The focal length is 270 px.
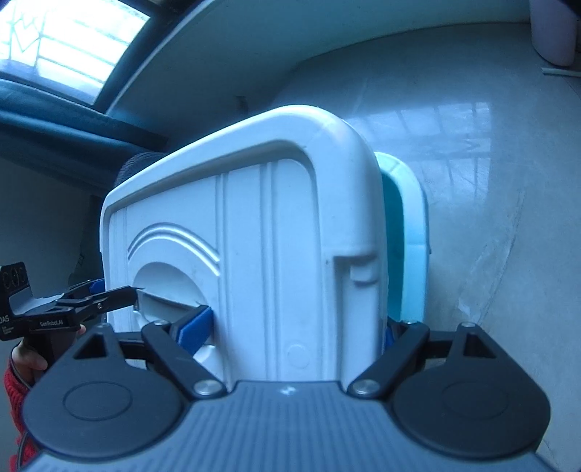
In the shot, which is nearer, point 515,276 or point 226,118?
point 515,276

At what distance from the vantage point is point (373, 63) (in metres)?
0.366

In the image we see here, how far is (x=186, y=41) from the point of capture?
1.459 feet

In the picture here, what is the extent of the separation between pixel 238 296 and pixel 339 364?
0.052m

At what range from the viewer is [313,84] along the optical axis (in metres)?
0.449

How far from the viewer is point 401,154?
0.311 meters

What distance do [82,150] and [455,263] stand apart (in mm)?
1088

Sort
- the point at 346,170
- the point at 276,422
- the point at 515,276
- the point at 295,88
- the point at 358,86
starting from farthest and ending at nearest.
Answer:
1. the point at 295,88
2. the point at 358,86
3. the point at 515,276
4. the point at 346,170
5. the point at 276,422

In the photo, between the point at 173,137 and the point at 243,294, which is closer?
the point at 243,294

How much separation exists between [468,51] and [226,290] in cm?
45.6

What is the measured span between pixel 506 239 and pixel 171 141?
1031 millimetres

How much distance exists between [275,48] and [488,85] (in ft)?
1.368

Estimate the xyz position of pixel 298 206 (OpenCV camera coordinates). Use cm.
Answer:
(0.5, -1.4, 10.0)

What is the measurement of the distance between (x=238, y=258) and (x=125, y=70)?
0.931 metres

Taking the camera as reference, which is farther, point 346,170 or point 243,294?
point 243,294

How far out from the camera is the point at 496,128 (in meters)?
0.232

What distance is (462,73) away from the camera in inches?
10.42

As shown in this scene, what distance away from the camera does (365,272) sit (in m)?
0.085

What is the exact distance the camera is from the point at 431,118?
11.45 inches

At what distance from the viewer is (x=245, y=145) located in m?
0.105

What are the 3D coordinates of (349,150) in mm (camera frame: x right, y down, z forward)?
(21, -30, 83)

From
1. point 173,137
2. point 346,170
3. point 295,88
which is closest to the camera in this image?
point 346,170

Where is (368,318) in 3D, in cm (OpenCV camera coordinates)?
(2.8, 2.5, 8.7)
